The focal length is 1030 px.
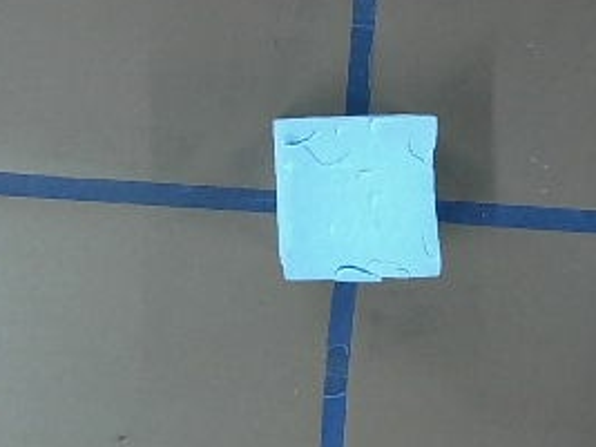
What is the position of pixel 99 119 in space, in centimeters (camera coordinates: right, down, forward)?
(-8.5, -4.4, 43.9)

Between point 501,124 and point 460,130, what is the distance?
0.057ft

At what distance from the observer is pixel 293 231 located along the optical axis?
391mm

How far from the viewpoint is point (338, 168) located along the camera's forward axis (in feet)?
1.275

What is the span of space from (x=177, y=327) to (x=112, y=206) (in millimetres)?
60

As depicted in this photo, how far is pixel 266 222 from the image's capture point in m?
0.448

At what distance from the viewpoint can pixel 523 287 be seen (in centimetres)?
45.6

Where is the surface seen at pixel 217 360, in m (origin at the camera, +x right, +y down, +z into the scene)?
(-0.035, 0.060, 0.455)

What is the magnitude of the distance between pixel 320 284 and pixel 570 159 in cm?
12.1

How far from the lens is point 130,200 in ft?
1.457

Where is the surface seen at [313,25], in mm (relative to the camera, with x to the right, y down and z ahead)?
(7, -84, 437)

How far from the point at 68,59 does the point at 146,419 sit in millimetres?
161

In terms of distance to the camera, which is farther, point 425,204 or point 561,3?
point 561,3

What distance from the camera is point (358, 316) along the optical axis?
1.493 ft

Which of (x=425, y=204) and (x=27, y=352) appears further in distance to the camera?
(x=27, y=352)

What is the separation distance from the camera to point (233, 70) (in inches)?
17.25

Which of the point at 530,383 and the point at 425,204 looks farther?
the point at 530,383

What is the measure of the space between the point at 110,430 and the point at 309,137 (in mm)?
168

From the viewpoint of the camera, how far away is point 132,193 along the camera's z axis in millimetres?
444

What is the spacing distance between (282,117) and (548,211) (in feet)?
0.402

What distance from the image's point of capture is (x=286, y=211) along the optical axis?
1.282 ft
